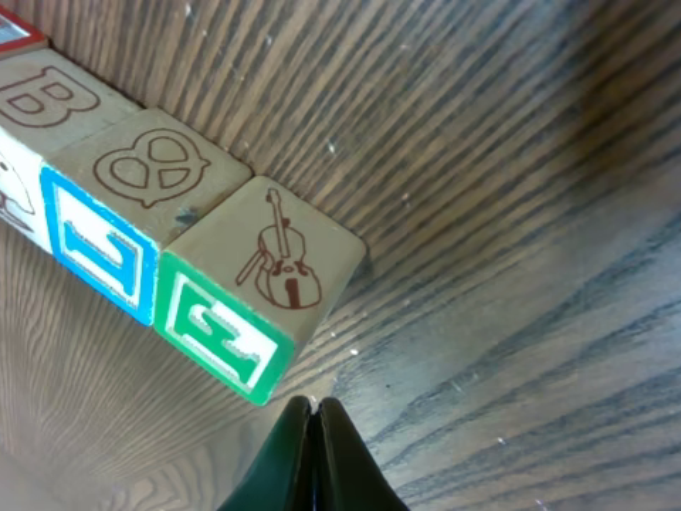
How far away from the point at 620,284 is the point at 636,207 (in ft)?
0.05

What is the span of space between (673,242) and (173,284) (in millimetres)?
85

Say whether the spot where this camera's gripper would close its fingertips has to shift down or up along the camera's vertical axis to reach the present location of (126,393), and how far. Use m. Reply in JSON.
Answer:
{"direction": "down", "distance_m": 0.036}

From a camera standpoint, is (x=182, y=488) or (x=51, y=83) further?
(x=182, y=488)

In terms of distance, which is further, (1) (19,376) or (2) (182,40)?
(1) (19,376)

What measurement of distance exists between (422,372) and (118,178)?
0.08 metres

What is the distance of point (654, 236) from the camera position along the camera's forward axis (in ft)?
0.24

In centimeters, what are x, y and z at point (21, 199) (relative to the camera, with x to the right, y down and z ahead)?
(-7.1, -1.2, 9.7)

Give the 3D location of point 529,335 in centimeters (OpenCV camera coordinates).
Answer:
(3.8, 1.6, 9.5)

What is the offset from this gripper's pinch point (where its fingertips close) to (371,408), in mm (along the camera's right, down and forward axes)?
(15, 10, 40)

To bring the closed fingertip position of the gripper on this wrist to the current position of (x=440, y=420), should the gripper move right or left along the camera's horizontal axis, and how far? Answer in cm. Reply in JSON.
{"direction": "right", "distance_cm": 3.2}

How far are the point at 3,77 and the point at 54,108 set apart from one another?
0.01 meters

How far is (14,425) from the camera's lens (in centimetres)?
44.8

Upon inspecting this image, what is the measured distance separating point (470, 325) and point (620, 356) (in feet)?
0.09

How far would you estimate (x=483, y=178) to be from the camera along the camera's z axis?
0.264ft

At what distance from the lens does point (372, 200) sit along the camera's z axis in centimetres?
9.3

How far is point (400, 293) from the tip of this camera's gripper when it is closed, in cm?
3.4

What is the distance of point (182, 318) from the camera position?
95 mm

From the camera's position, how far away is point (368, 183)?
0.09 metres

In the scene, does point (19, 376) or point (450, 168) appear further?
point (19, 376)

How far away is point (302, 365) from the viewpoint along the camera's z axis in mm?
139

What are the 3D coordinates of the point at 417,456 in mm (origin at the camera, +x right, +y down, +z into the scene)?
(23, 60, 138)

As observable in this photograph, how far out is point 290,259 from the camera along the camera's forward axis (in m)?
0.09

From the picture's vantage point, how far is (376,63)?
7.7 centimetres

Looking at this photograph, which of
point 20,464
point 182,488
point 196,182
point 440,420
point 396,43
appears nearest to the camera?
point 396,43

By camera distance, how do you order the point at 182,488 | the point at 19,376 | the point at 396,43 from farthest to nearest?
the point at 19,376 → the point at 182,488 → the point at 396,43

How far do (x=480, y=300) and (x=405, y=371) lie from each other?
3.3cm
